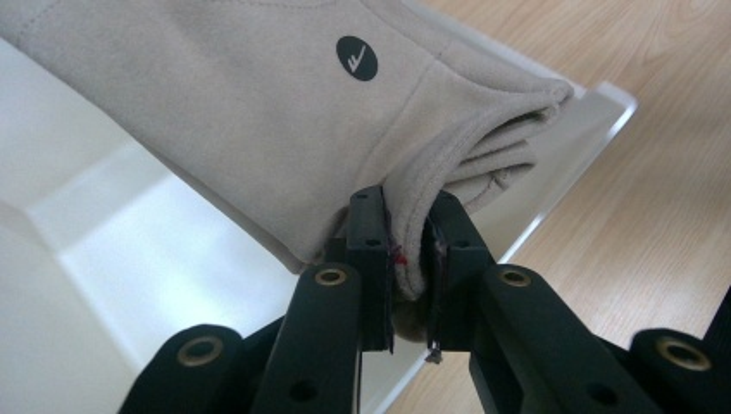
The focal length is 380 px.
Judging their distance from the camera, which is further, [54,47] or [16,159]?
[16,159]

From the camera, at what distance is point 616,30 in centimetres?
34.7

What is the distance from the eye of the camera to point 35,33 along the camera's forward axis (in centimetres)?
10.9

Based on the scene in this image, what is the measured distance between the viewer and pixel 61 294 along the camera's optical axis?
0.224 meters

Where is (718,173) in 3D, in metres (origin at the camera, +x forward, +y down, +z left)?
(0.272, -0.025, -0.258)

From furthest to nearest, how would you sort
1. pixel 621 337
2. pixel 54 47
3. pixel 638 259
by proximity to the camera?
pixel 638 259, pixel 621 337, pixel 54 47

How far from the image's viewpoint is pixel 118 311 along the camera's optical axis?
0.235 meters

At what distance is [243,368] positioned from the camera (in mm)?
58

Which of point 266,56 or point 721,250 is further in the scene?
point 721,250

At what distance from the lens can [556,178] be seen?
27.3 cm

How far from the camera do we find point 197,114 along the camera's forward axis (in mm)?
116

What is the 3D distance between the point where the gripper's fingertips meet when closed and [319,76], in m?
0.065

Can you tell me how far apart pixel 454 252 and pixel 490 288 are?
11 mm

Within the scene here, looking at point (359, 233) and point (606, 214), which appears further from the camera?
point (606, 214)

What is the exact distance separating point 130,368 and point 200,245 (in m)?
0.081

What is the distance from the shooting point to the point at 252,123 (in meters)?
0.122

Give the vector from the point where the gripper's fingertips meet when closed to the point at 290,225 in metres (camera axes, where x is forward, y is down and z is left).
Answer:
(0.004, -0.002, 0.033)

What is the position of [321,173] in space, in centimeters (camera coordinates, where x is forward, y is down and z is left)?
(12.3, -1.1, 1.5)

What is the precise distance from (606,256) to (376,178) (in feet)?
0.657

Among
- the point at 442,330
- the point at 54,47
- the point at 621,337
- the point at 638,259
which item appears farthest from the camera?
the point at 638,259

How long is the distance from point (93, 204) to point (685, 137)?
17.72 inches

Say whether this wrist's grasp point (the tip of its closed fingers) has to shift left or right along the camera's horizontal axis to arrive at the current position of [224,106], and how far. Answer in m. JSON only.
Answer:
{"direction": "left", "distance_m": 0.055}

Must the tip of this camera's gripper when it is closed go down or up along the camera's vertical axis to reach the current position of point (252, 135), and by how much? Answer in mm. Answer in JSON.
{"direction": "up", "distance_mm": 31}

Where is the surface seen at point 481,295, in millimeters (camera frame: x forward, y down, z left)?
(72, 17, -22)

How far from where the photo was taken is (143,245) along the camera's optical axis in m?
0.255

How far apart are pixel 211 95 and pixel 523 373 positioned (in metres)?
0.114

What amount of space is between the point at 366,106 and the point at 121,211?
0.224 meters
